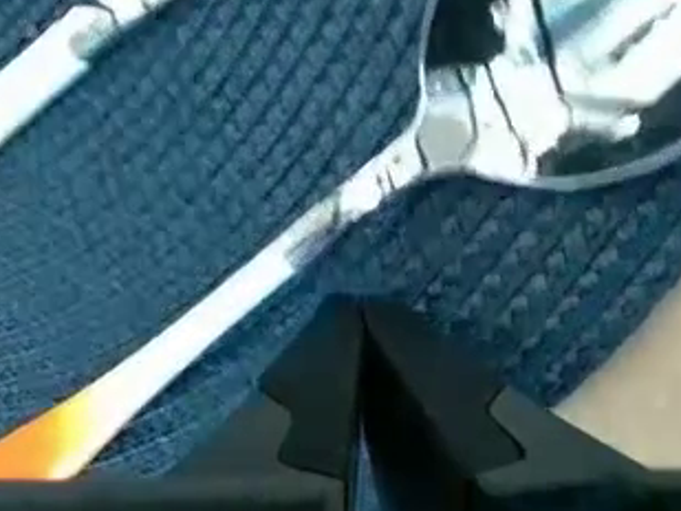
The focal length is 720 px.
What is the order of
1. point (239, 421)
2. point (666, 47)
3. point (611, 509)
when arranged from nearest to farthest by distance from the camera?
point (611, 509) → point (239, 421) → point (666, 47)

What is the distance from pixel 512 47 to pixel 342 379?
55 mm

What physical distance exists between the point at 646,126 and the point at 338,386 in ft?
0.180

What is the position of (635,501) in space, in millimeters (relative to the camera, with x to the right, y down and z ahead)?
(15, 13, 39)

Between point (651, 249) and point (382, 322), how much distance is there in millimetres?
38

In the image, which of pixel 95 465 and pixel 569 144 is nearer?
pixel 569 144

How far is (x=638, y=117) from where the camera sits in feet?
0.317

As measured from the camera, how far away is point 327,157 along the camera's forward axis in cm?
11.2

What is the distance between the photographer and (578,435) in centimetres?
6.7

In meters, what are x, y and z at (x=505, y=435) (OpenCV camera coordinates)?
(0.015, 0.016, 0.066)

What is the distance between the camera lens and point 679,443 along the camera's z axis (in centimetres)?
10.1

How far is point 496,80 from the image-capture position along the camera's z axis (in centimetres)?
10.3

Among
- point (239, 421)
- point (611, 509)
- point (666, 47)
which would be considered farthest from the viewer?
point (666, 47)

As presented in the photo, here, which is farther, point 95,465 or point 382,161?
point 95,465

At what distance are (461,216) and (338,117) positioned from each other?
0.080ft

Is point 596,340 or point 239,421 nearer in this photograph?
point 239,421

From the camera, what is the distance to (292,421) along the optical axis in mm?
67

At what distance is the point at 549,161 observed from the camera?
3.98 inches

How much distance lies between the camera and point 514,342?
106 mm

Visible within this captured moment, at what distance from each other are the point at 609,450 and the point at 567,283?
0.040 metres

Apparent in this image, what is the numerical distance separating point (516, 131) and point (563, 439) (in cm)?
5.0

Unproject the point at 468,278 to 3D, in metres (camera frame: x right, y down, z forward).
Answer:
(0.019, 0.003, 0.107)

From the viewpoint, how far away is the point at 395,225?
0.110 m
